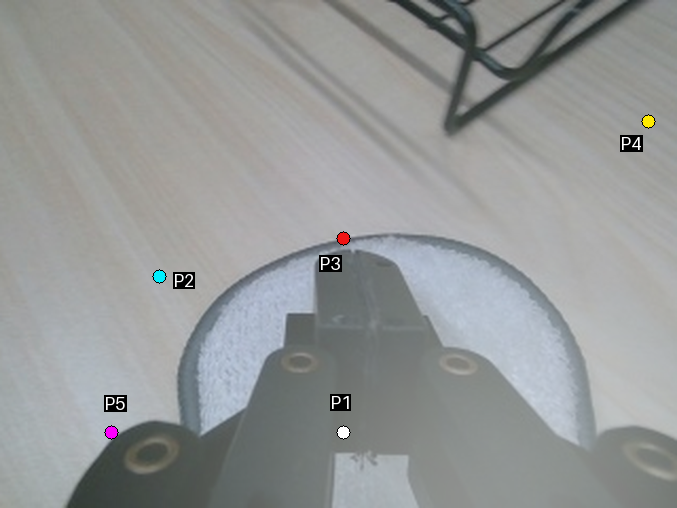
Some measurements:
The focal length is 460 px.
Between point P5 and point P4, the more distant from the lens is point P4.
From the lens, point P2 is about 14 centimetres away.
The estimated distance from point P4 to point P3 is 11 centimetres.
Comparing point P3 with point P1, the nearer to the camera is point P1.
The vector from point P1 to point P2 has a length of 9 centimetres.
